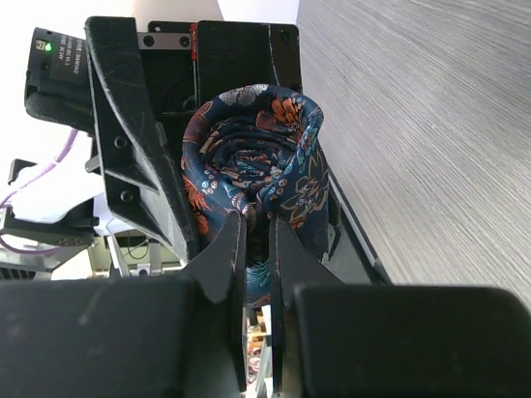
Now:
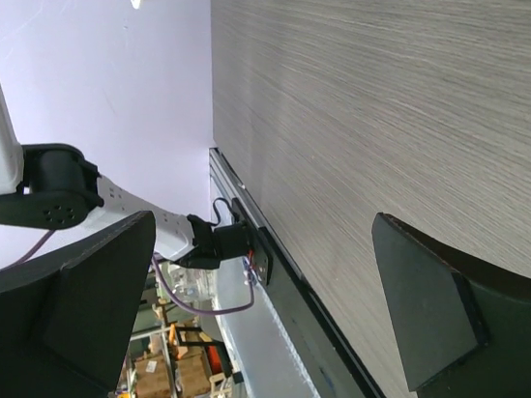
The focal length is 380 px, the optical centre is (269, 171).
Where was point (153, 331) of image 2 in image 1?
hidden
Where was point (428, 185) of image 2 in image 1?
out of view
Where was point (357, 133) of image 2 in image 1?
[528, 103]
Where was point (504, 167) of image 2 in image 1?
out of view
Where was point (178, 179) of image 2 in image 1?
hidden
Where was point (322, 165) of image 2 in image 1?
[447, 139]
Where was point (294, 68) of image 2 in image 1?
[429, 2]
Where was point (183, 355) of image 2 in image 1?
hidden
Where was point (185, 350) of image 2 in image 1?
hidden
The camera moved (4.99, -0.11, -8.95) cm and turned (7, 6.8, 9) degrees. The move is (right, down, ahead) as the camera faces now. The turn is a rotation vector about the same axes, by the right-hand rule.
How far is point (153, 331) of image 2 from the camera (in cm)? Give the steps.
In image 1: hidden, so can't triangulate
Estimated depth ~ 335.3 cm
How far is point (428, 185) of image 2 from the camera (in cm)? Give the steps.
In image 1: out of view, so can't triangulate
Estimated depth ~ 28.2 cm
